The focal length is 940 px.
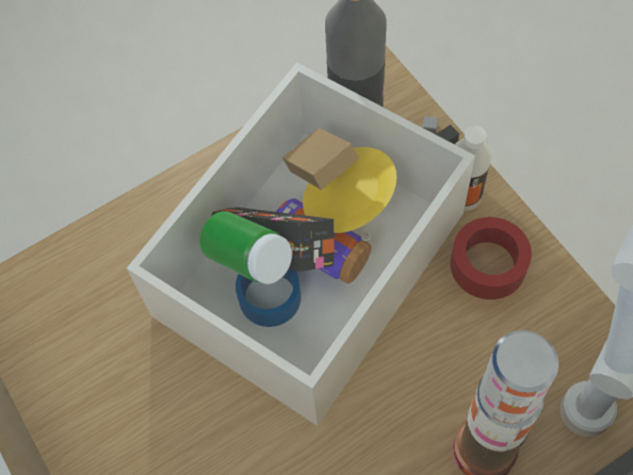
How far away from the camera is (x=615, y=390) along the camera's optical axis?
113.0 cm

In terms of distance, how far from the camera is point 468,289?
1.39 meters

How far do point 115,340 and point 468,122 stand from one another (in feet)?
4.81

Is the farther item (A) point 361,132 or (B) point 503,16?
(B) point 503,16

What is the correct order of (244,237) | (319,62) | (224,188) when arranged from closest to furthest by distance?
(244,237), (224,188), (319,62)

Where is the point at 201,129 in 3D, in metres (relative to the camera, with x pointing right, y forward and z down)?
(-0.320, 2.604, -0.299)

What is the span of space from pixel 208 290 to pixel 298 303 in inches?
5.55

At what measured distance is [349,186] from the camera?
1.39 m

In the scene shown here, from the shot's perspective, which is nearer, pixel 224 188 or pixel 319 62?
pixel 224 188

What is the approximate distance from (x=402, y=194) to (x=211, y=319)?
415 millimetres

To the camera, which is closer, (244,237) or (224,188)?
(244,237)

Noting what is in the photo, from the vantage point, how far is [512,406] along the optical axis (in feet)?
3.25

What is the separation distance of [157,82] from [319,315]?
148.2cm

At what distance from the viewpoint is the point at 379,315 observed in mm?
1294

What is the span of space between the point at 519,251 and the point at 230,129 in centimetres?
137.5

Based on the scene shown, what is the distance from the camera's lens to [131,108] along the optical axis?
2.65m

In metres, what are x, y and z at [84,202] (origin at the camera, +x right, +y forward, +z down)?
(-0.624, 2.514, -0.095)

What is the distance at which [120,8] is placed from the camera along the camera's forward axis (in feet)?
9.23

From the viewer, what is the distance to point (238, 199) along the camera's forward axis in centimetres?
143.3

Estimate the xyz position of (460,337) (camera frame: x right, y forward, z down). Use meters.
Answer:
(0.207, 1.367, 0.145)

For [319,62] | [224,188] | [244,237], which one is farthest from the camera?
[319,62]

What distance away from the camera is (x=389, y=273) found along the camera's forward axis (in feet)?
4.04

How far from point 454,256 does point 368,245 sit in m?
0.12
